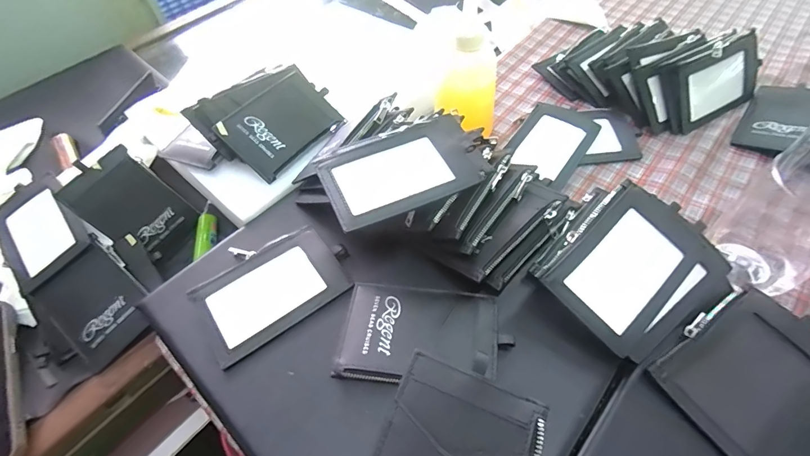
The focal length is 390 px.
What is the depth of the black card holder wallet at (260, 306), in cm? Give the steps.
Edges: (212, 345), (343, 269)
True size ~ 11.9 cm
Apparent size = sqrt((343 - 212)**2 + (345 - 269)**2) = 151 px
Depth = focal length * true size / apparent size = 390 * 11.9 / 151 = 30.7 cm
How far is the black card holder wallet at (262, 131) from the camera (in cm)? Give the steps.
Edges: (219, 153), (305, 77)
True size ~ 11.7 cm
Apparent size = sqrt((305 - 219)**2 + (153 - 77)**2) = 115 px
Depth = focal length * true size / apparent size = 390 * 11.7 / 115 = 39.7 cm
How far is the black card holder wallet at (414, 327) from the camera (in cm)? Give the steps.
Edges: (343, 329), (497, 344)
True size ~ 11.1 cm
Apparent size = sqrt((497 - 343)**2 + (344 - 329)**2) = 155 px
Depth = focal length * true size / apparent size = 390 * 11.1 / 155 = 27.9 cm
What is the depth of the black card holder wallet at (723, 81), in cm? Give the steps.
Edges: (754, 28), (682, 133)
True size ~ 13.5 cm
Apparent size = sqrt((754 - 682)**2 + (133 - 28)**2) = 127 px
Depth = focal length * true size / apparent size = 390 * 13.5 / 127 = 41.5 cm
